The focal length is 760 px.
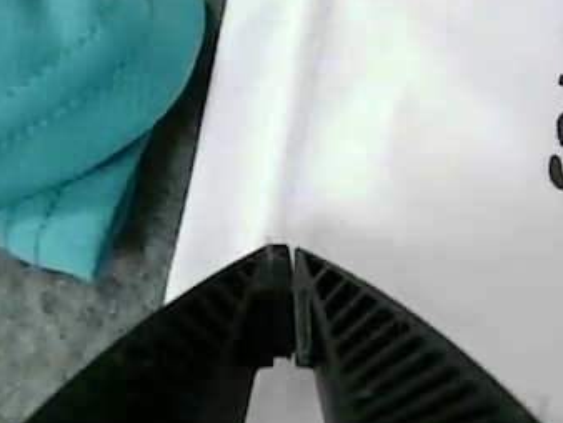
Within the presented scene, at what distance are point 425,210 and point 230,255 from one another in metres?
0.04

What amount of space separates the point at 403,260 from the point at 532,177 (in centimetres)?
2.8

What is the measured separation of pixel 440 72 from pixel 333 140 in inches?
0.91

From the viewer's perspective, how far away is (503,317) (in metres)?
0.14

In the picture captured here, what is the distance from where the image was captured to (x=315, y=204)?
14.0cm

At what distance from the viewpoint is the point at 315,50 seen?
13.7cm

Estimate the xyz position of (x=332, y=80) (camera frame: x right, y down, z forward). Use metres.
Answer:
(0.009, -0.024, 0.138)

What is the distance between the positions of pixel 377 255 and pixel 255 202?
0.02 m

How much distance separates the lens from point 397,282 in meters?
0.14

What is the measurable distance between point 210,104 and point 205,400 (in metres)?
0.06

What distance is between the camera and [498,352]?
0.453 ft

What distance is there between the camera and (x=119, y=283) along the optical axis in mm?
148

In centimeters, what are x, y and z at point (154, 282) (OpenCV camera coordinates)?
(-2.4, 1.3, 14.7)

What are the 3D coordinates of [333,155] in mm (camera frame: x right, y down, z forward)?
(10, -10, 139)

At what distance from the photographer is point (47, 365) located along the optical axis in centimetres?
15.1

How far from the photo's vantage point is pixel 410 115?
137mm

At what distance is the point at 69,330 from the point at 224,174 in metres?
0.04

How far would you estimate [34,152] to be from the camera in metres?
0.12
